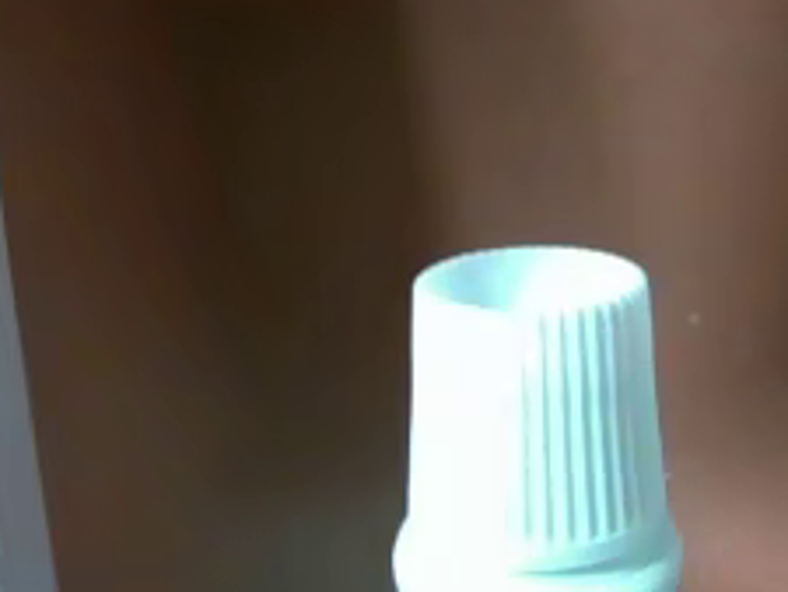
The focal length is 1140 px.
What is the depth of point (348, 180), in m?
0.204
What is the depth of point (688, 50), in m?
0.201
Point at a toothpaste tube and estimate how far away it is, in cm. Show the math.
Position in the image: (534, 558)
Endpoints: (397, 570), (677, 570)
Apparent size = 677 - 397 = 280 px
Actual size ≈ 2.0 cm
Depth = focal length × actual size / apparent size = 1140 × 2.0 / 280 = 8.1 cm
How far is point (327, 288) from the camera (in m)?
0.206
